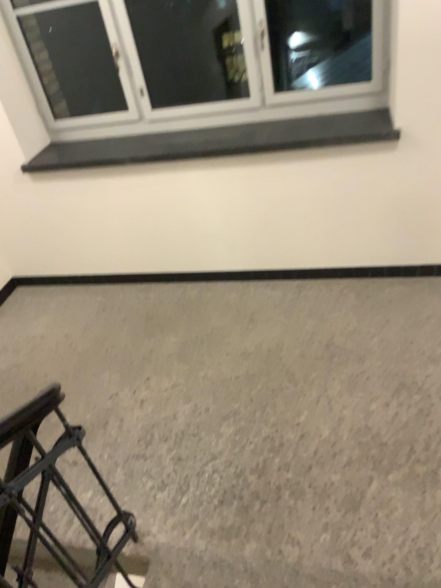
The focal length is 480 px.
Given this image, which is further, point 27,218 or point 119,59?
point 27,218

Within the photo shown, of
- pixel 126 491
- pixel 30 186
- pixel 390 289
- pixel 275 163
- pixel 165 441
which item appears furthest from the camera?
pixel 30 186

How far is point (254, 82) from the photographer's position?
115 inches

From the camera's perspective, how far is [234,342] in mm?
3006

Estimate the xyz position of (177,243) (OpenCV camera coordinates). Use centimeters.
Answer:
(-30, -31, 339)

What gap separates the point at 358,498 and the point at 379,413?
47 cm

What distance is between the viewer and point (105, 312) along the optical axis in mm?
3504

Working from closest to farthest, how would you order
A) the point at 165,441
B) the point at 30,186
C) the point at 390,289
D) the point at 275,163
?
the point at 165,441 → the point at 275,163 → the point at 390,289 → the point at 30,186

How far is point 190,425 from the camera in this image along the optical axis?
2.55 metres

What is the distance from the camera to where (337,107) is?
294cm

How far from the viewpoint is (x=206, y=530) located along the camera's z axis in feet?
6.79

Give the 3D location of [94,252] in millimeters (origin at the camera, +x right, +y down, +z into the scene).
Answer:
(-927, -259, 3584)

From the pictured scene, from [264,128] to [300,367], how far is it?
148 centimetres

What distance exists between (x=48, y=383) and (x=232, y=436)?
126 cm

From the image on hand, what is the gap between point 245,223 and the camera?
318 cm

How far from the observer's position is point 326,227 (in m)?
3.08

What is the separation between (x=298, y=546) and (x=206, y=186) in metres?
2.08

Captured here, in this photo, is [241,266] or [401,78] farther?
[241,266]

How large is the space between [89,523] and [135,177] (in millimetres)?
2181

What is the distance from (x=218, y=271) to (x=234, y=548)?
1.89 m

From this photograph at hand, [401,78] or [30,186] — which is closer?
[401,78]

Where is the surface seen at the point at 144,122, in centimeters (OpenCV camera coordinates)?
(-50, -111, 324)

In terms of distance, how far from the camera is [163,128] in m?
3.20
